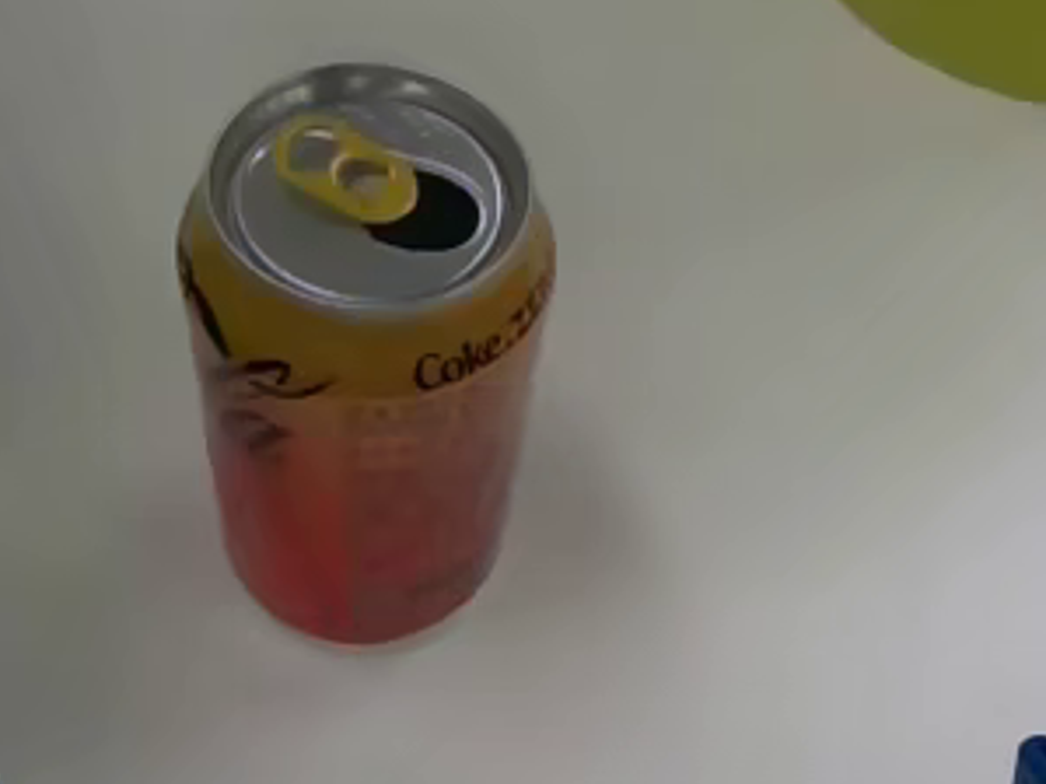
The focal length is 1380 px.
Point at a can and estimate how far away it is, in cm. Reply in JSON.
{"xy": [369, 299], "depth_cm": 21.7}
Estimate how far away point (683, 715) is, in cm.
31.5
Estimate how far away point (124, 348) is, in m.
0.351
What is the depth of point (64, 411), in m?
0.338
